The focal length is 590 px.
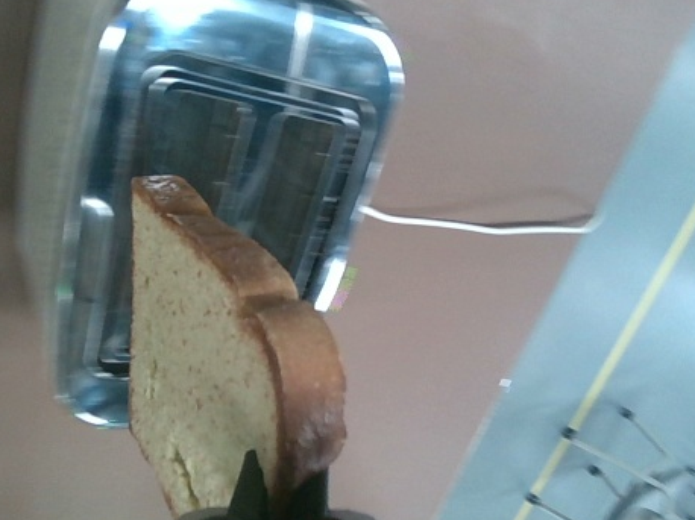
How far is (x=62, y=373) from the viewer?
0.287 metres

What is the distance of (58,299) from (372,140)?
0.175 metres

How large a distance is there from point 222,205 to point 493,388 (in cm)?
68.5

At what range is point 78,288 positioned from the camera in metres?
0.270

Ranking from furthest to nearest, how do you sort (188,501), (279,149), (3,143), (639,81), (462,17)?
(639,81), (462,17), (3,143), (279,149), (188,501)

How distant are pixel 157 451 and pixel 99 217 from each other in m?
0.108

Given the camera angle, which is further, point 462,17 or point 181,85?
point 462,17

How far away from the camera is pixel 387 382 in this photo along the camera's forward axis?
2.416 ft

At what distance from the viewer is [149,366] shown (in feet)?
0.695

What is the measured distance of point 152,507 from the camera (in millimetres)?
632

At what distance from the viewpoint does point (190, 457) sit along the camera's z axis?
0.187 metres

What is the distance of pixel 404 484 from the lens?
0.885 m

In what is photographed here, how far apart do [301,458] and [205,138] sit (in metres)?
0.182

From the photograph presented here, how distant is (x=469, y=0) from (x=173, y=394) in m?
0.460

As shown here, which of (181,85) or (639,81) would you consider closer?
(181,85)

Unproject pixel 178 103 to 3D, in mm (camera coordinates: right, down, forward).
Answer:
(-74, -68, 254)

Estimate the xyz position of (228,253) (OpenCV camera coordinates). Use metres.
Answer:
(-0.033, -0.002, 0.161)

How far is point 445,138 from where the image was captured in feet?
1.931

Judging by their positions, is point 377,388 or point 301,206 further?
point 377,388

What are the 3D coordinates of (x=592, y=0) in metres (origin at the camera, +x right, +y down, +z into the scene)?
(0.246, -0.260, 0.599)

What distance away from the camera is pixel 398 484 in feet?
2.870

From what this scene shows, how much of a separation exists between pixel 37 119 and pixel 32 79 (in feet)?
0.158

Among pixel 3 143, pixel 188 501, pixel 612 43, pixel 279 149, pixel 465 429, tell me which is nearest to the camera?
pixel 188 501
